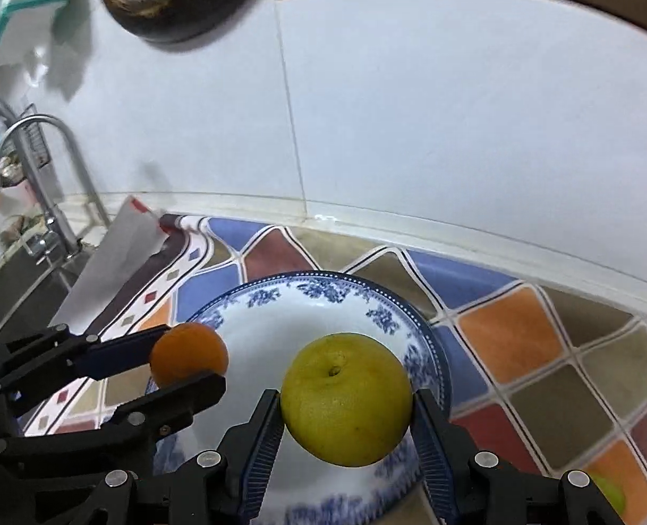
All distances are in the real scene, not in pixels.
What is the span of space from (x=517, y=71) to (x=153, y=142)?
377 millimetres

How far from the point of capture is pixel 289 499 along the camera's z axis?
0.15 m

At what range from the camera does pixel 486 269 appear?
0.739 ft

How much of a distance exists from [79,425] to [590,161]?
0.45 meters

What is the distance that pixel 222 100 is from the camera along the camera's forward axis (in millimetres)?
269

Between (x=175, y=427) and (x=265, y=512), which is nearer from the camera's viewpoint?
(x=175, y=427)

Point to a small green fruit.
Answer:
(608, 493)

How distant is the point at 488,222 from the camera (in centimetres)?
22.6

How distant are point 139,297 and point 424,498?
0.33 m

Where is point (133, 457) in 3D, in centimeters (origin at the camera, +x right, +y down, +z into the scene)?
(-7.0, 6.6, 8.7)

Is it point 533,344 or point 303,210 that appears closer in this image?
point 533,344

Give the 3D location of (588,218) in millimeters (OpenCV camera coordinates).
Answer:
(188, -40, 178)

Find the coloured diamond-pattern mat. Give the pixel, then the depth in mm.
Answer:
(581, 368), 184 mm

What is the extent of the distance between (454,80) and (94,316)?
41.6 centimetres

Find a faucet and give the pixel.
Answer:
(32, 173)

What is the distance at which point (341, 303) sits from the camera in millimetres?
262

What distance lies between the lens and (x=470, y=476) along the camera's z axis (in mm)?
62

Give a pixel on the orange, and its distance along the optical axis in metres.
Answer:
[189,353], 0.140 metres

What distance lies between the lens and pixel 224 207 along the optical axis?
34.8 cm

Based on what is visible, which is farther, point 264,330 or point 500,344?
point 264,330

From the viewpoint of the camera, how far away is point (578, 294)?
0.626 ft

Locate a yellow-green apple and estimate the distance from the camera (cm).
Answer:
(346, 397), 9.3 cm
